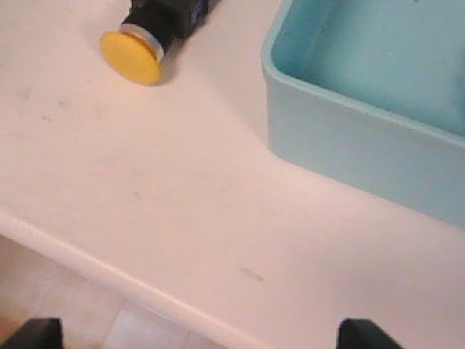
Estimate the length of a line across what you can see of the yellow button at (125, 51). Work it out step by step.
Real size ≈ 3.7 cm
Edges: (107, 33), (155, 81)
Apparent size = √((155 - 107)² + (81 - 33)²) = 68 px
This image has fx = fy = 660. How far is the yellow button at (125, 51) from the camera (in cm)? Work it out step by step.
Distance = focal length · real size / apparent size = 660 · 3.7 / 68 = 35.9 cm
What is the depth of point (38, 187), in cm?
36.9
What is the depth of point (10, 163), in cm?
37.3
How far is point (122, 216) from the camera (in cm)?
36.3
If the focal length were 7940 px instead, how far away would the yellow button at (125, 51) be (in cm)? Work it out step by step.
Distance = focal length · real size / apparent size = 7940 · 3.7 / 68 = 432.0 cm
